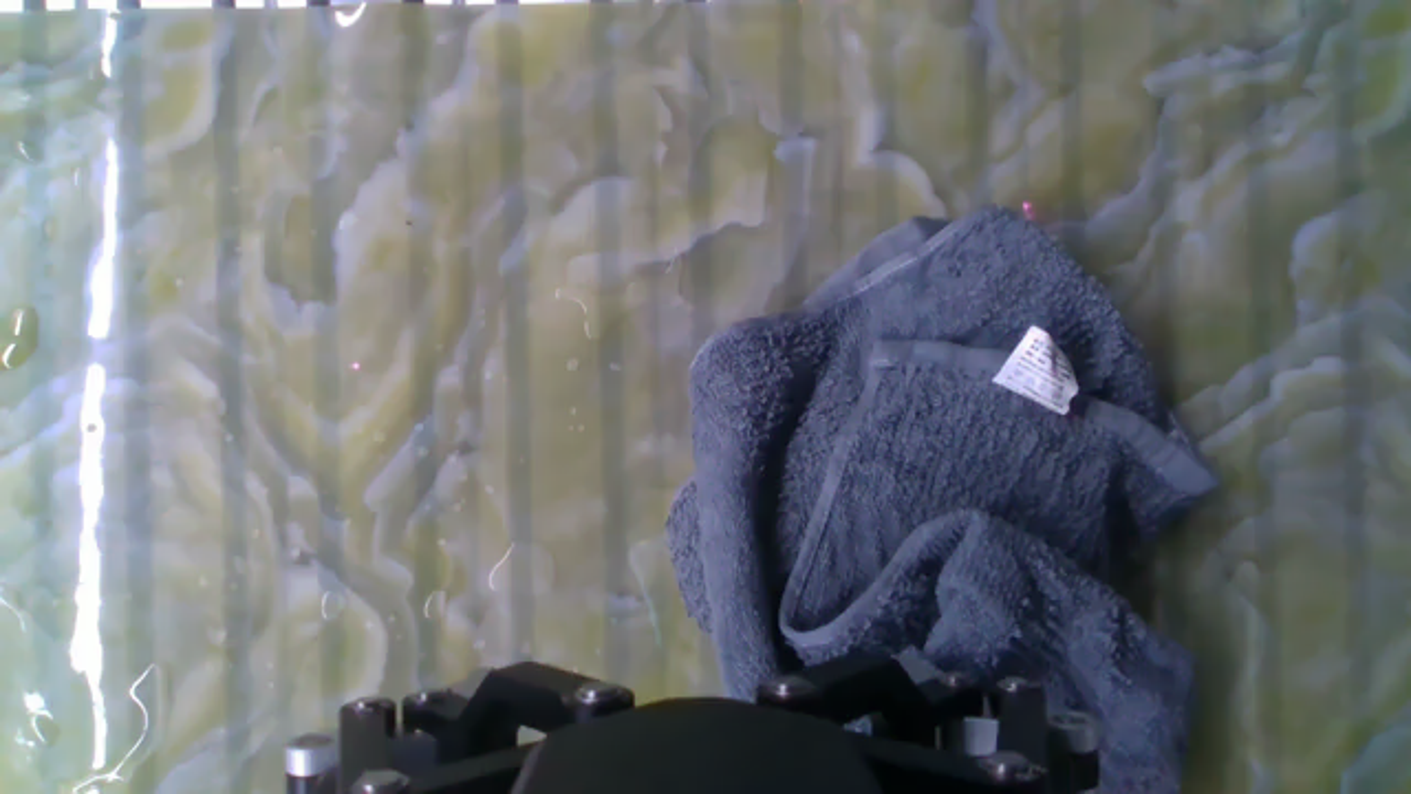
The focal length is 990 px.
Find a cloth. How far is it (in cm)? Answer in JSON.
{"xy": [913, 510], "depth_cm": 37.3}
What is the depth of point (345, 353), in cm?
42.1
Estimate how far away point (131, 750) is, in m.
0.42
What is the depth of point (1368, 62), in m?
0.43
